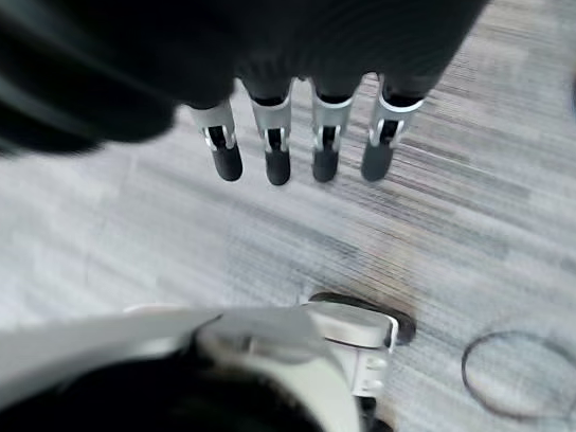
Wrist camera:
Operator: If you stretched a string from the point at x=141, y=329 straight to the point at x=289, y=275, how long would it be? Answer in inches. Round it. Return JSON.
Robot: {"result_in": 16}
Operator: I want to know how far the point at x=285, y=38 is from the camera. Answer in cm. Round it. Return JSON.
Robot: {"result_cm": 6}
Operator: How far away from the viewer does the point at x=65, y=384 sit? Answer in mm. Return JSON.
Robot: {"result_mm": 132}
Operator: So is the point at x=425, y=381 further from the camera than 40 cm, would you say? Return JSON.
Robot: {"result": true}
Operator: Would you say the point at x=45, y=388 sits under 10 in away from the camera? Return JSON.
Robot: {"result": true}
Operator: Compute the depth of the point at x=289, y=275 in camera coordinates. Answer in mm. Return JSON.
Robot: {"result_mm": 596}
